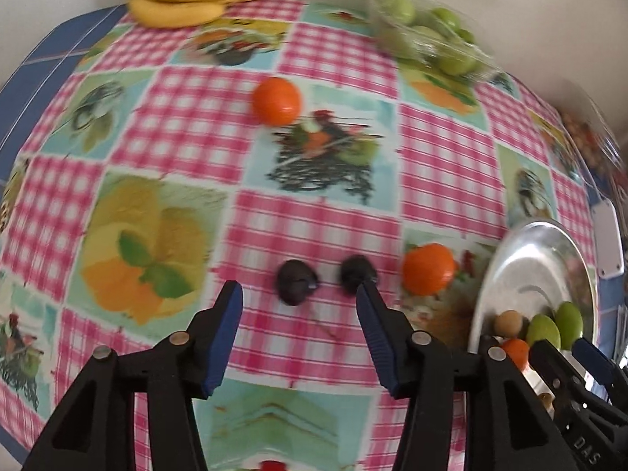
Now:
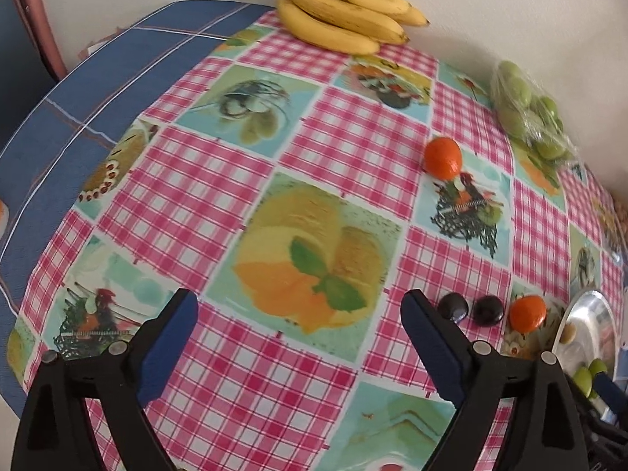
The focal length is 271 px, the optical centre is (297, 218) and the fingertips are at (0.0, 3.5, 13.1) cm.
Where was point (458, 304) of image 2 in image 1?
[300, 272]
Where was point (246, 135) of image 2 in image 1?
[88, 143]
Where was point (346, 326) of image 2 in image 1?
[175, 313]
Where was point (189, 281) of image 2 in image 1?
[55, 292]
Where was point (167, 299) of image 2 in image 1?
[46, 311]
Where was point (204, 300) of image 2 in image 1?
[66, 307]
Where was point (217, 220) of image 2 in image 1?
[68, 231]
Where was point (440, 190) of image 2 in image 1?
[284, 139]
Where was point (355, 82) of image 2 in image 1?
[194, 52]
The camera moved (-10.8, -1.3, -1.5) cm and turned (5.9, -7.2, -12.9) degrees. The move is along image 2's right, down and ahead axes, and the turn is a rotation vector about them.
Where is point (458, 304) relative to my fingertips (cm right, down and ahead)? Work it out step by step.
Same point in image 1: (300, 272)
Lens distortion: too large to triangulate
Estimated depth ≈ 16.5 cm
Right of the camera ≈ 11.7 cm
Down from the camera ≈ 6.3 cm
From the fingertips = (right, down, depth) - fingertips = (11.7, 6.3, 16.5) - (0.0, 3.5, 13.1) = (11.7, 2.8, 3.4) cm
Is that point where the fingertips would close? no
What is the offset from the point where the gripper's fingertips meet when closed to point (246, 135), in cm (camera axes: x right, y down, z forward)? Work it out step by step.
Same point in image 1: (88, 143)
Lens distortion: too large to triangulate
Estimated depth ≈ 24.0 cm
Right of the camera ≈ -4.7 cm
Down from the camera ≈ -7.7 cm
From the fingertips = (right, down, depth) - fingertips = (-4.7, -7.7, 24.0) - (0.0, 3.5, 13.1) = (-4.7, -11.2, 10.9) cm
Is that point where the fingertips would close? no
